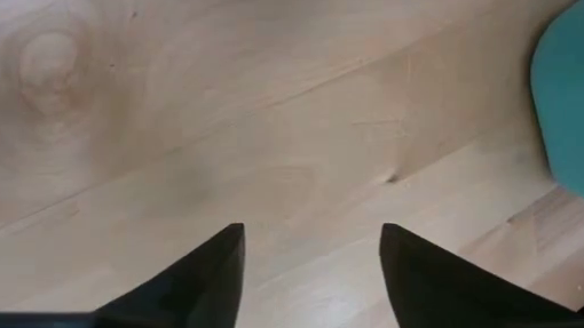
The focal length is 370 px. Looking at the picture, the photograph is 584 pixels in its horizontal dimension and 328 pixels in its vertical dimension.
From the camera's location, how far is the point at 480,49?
147 mm

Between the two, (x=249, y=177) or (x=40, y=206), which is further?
(x=249, y=177)

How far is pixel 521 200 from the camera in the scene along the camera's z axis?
0.177 m

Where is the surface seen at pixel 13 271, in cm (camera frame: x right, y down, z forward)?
(-7.7, 3.0, 9.7)

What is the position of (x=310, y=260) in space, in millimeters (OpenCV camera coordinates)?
(7, 36, 137)

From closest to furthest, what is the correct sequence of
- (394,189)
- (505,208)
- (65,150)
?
1. (65,150)
2. (394,189)
3. (505,208)

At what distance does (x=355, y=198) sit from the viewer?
138 mm

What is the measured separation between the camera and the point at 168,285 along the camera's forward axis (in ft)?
0.218

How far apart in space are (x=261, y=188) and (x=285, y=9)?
0.183ft

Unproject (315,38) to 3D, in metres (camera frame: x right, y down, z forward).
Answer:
(0.007, -0.040, 0.118)

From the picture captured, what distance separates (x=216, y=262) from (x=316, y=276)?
7.0 centimetres

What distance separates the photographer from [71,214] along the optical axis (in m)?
0.100

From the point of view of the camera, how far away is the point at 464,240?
0.550 feet

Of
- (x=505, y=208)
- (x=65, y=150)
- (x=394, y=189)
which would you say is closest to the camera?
(x=65, y=150)

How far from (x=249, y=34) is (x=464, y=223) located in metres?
0.123

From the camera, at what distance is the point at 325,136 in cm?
12.8

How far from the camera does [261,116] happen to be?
0.117 metres

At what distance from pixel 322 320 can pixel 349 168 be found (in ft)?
0.204

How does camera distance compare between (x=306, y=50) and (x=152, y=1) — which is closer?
(x=152, y=1)

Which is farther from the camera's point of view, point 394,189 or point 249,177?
point 394,189

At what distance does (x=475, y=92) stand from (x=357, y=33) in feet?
0.196

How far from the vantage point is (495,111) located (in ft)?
0.516

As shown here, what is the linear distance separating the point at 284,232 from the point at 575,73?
0.395ft
